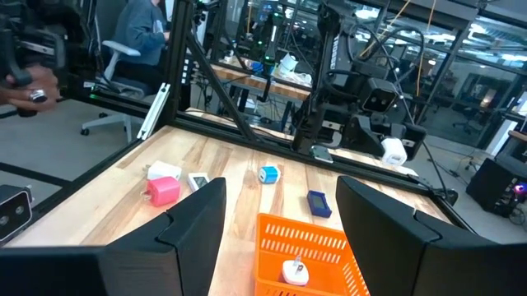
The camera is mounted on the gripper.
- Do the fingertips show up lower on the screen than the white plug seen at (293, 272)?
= no
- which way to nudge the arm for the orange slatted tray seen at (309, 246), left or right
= right
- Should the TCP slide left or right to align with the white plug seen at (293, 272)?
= right
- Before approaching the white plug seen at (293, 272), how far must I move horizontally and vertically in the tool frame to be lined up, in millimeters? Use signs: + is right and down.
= (27, 199)
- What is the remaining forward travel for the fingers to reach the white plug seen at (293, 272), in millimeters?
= 150
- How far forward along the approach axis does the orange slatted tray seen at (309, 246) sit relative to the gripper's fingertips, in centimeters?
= 21.2
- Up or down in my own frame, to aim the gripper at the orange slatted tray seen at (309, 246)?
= down
